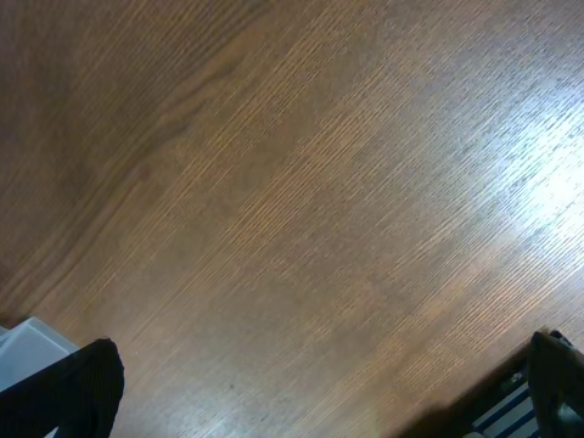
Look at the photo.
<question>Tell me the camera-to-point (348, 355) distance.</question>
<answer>324mm</answer>
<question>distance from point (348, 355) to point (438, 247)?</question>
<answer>116mm</answer>
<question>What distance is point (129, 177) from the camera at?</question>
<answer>286mm</answer>
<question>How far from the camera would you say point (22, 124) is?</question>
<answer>278mm</answer>
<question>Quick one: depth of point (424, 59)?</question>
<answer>253mm</answer>
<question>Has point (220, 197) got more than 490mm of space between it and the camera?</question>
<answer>No</answer>
